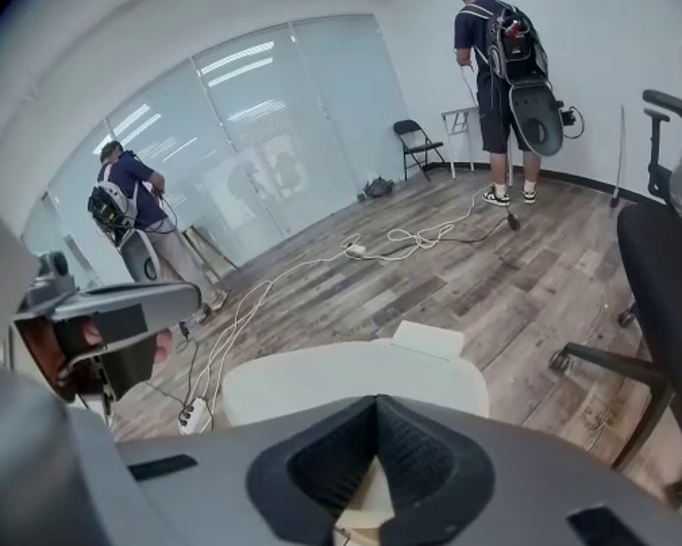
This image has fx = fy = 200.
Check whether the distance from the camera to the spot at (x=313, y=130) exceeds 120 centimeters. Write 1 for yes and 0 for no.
1
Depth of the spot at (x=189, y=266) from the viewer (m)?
1.588 meters
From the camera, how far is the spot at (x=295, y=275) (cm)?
163.0 centimeters
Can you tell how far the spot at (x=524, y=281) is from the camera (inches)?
26.8 inches
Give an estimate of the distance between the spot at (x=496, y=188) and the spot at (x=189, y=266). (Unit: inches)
99.4 inches
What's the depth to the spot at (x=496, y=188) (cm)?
120.8 centimeters
